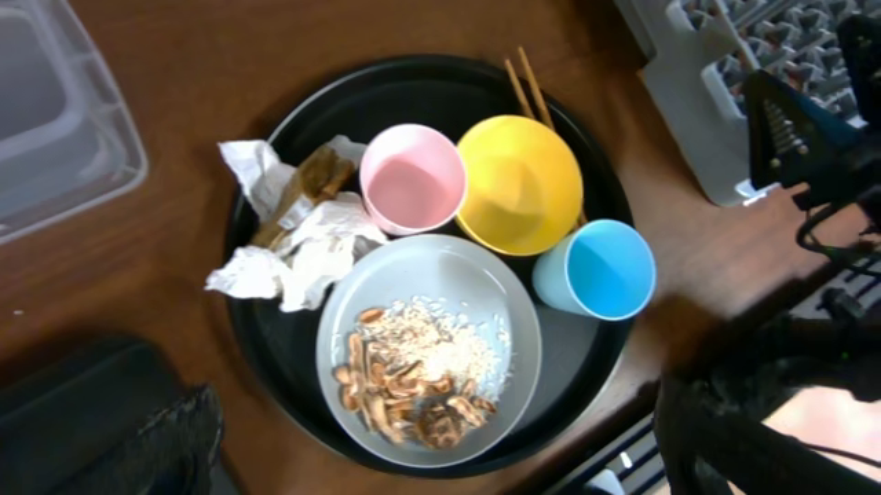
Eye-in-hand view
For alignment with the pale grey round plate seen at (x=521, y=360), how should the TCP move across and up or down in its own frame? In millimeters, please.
70 mm right and 189 mm down
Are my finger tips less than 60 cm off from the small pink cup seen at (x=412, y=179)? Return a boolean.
true
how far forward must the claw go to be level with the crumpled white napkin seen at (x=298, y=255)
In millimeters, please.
roughly 219 mm
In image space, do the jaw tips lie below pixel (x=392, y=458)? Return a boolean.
false
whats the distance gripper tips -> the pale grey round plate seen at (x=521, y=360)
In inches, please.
roughly 12.3 in
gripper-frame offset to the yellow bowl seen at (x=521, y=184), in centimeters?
7.5 cm right, 6.0 cm down and 33.6 cm forward
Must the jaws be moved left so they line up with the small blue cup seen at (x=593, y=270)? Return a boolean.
false
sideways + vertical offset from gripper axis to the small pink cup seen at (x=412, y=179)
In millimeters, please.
24 mm left and 40 mm down
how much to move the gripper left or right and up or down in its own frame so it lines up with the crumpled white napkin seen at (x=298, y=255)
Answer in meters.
0.104 m left and 0.075 m down
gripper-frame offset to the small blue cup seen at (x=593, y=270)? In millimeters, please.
136 mm right, 121 mm down and 279 mm forward
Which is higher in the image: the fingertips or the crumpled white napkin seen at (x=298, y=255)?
the crumpled white napkin seen at (x=298, y=255)
